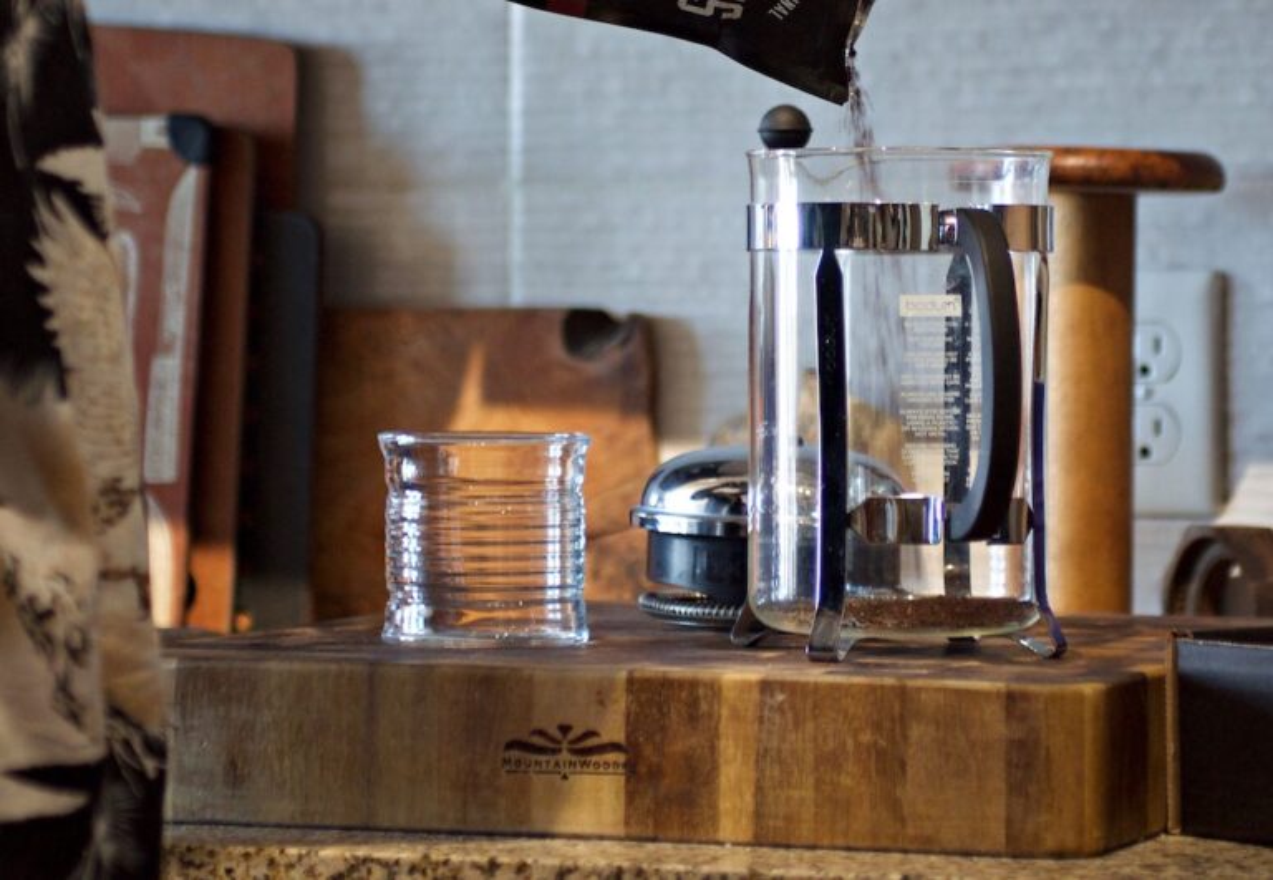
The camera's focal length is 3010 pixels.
true length of the outlet cover plate: 129 mm
grip width for the french press: 104 mm
estimated width of the clear glass tumbler: 79 mm
